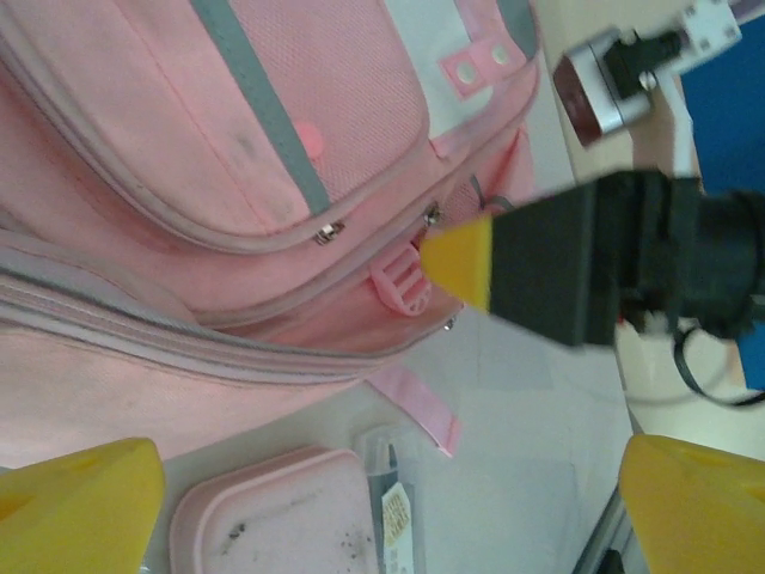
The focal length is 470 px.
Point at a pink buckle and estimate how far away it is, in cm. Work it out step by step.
Pixel: (402, 286)
Opposite edges: (389, 251), (414, 315)
Apparent span = sqrt((414 - 389)^2 + (315 - 251)^2) = 69 px
Real span: about 3.6 cm
Distance from the camera = focal length * real span / apparent span = 470 * 3.6 / 69 = 24.5 cm
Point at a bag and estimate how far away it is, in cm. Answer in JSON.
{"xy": [230, 172], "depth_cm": 14.8}
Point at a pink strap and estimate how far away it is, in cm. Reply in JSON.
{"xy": [397, 383], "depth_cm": 29.7}
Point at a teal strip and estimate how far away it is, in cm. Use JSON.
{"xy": [240, 71], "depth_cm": 15.1}
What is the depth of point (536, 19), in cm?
33.5
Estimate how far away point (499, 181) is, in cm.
33.2
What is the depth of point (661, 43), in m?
0.179
